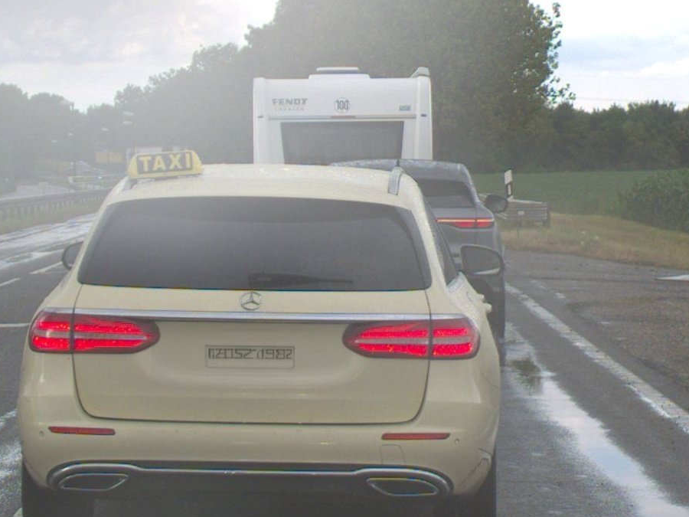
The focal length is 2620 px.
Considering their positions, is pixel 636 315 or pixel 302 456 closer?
pixel 302 456

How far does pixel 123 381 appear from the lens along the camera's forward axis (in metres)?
9.20

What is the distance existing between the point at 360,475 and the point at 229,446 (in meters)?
0.47

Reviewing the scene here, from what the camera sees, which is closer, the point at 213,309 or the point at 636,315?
the point at 213,309

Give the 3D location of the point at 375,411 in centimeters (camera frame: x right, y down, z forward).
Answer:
(11, 53, 917)

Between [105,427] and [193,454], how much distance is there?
0.34 metres

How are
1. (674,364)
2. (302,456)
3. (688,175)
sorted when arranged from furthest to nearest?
(688,175)
(674,364)
(302,456)

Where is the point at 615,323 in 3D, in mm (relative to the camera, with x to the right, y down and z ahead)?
(2552, 609, 24743)

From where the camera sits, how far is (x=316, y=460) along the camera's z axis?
9125 millimetres

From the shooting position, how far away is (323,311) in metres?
9.18

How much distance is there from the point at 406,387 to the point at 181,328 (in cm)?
82

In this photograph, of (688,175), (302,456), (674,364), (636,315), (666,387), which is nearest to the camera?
(302,456)

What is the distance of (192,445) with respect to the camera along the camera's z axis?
9124 mm

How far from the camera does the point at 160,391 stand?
9.17 meters

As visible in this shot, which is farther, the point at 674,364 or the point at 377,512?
the point at 674,364

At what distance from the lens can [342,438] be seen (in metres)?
9.18

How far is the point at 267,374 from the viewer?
9.22m

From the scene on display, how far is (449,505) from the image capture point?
29.9 ft

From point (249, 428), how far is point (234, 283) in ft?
1.67

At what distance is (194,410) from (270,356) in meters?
0.34

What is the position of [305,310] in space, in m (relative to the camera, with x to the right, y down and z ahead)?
(-0.14, 0.18, 9.19)

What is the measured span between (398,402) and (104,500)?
1.08 meters

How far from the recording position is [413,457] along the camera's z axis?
9229 millimetres
